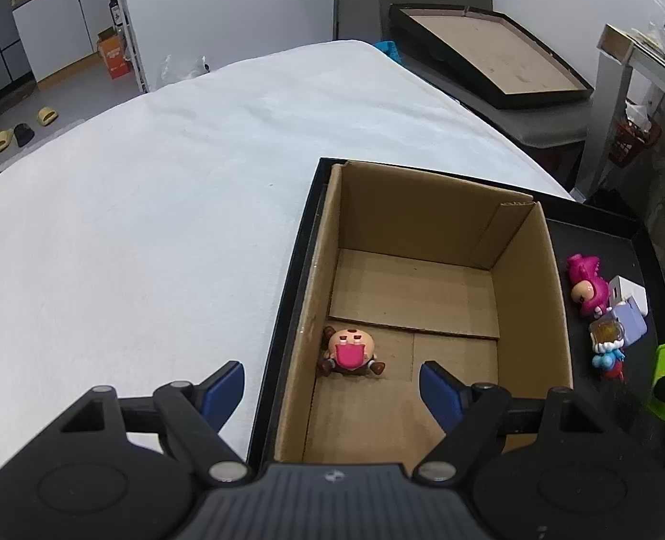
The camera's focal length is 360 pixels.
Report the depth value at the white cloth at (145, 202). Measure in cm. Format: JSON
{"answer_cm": 34.1}
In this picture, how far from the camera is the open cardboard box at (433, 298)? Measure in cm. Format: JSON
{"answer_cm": 26.9}
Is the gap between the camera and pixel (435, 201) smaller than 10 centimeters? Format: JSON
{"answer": false}
